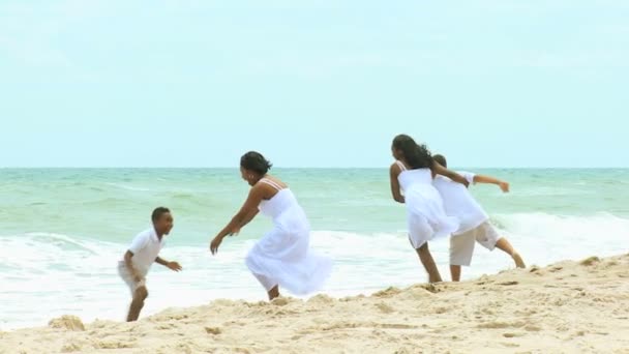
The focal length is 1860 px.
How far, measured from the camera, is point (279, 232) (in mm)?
13523

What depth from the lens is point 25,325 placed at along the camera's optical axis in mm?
15578

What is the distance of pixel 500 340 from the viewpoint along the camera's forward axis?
32.3ft

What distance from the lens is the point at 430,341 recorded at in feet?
32.4

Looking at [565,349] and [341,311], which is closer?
[565,349]

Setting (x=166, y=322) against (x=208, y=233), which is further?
(x=208, y=233)

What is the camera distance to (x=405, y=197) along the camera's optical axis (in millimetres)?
15164

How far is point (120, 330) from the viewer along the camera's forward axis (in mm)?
11219

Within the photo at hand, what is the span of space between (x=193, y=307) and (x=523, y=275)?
2.77 meters

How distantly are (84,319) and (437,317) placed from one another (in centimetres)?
563

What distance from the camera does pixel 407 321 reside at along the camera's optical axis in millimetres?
11008

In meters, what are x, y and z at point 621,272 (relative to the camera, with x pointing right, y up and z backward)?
(2.48, -0.77, -15.05)

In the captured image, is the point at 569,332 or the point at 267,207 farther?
the point at 267,207

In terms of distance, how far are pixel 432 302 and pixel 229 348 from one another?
285cm

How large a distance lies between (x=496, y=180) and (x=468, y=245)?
0.80m

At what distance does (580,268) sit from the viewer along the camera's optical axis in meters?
15.6

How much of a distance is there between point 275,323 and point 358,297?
244 centimetres

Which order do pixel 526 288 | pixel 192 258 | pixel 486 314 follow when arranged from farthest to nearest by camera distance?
pixel 192 258, pixel 526 288, pixel 486 314

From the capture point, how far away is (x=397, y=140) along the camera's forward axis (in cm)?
1518

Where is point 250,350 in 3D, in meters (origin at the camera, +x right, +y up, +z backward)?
(-0.33, -0.90, -9.70)

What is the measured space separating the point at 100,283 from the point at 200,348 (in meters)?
11.4

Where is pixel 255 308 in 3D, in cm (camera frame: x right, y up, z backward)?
(-40, -89, -1251)

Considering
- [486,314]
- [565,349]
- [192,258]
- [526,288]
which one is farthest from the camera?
[192,258]
